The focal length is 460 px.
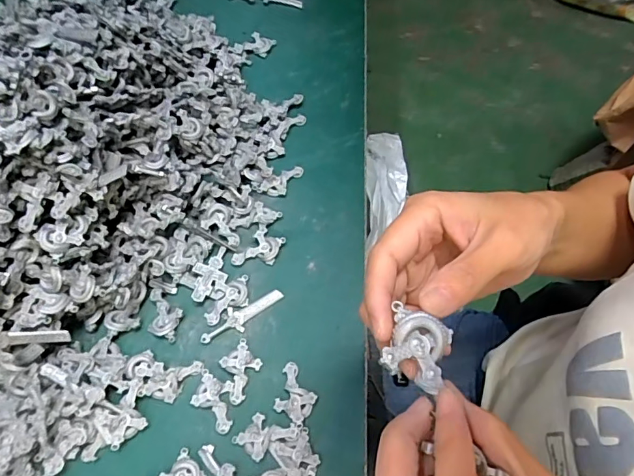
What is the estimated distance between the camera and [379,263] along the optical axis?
20.0cm

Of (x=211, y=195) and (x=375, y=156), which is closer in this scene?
(x=211, y=195)

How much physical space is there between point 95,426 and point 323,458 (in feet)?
0.591

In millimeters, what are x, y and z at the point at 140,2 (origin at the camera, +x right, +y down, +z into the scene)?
(-198, -265, 531)

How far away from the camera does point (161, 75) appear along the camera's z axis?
49.2 cm

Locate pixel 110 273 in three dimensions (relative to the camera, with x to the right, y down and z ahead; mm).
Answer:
(-180, 31, 414)

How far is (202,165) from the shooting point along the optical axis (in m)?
0.467

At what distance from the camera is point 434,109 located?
147.4 cm

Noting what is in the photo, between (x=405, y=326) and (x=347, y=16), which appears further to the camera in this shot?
(x=347, y=16)

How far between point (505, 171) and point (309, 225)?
1.135 m

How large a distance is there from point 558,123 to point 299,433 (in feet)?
4.847

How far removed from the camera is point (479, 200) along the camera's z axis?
8.69 inches

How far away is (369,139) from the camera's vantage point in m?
1.015

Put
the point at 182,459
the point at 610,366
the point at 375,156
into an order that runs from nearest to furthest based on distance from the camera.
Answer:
the point at 610,366
the point at 182,459
the point at 375,156

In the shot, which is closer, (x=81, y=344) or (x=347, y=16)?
(x=81, y=344)

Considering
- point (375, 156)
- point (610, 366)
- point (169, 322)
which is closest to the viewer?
point (610, 366)

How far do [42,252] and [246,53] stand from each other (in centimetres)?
32.7

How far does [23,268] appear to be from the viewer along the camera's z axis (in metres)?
0.376

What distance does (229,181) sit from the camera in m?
0.455

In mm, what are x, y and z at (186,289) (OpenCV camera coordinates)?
(-119, 48, 430)

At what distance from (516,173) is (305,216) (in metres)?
1.156

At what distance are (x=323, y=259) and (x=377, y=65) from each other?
131.7cm

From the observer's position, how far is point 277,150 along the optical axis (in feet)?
1.603
